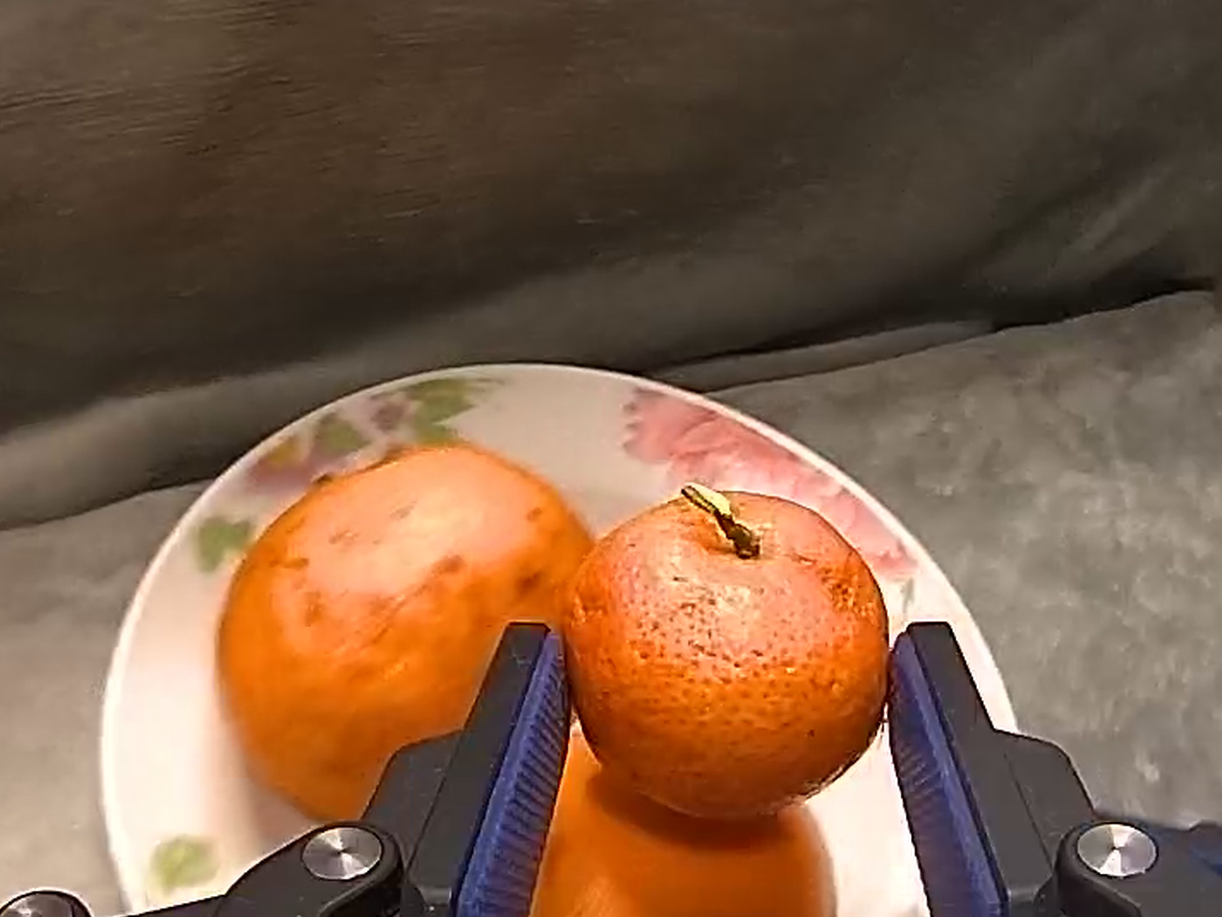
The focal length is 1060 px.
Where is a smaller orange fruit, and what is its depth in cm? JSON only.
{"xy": [726, 631], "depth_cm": 11.1}
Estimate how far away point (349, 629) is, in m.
0.143
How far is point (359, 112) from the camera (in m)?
0.189
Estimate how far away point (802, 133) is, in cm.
26.3
